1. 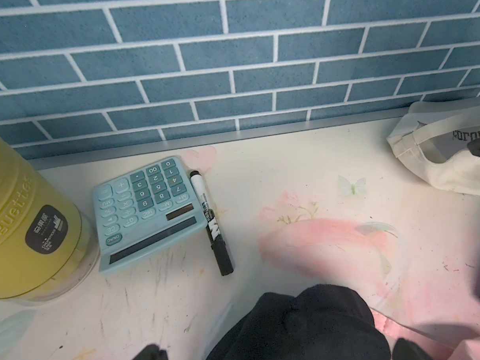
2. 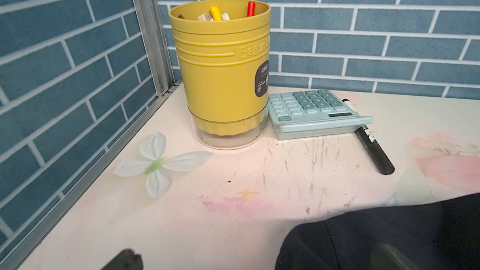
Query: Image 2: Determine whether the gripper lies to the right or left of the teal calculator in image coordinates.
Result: Left.
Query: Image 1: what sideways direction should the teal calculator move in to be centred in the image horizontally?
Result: Right.
